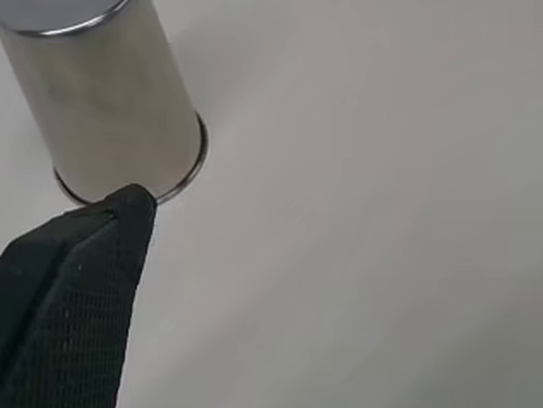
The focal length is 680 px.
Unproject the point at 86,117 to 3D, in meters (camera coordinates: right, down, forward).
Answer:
(-0.058, -0.027, 0.215)

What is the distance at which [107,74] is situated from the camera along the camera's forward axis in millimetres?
206

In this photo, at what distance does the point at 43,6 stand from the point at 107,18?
0.75 inches

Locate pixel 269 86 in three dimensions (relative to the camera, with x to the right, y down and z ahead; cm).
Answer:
(0.0, -4.8, 27.3)

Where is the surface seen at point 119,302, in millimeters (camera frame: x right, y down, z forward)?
(-20, 13, 90)

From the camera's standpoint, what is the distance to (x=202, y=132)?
26.5 cm

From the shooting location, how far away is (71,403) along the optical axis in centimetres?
7.4

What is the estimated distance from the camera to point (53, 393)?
71 mm

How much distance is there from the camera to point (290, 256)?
0.229 metres

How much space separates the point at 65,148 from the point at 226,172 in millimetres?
58

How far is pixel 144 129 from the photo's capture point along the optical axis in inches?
8.97

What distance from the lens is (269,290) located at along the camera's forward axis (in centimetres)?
22.1

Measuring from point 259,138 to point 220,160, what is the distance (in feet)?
0.057

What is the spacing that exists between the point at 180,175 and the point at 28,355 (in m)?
0.188

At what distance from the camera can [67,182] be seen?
0.247 m

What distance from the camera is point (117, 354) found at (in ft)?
0.296
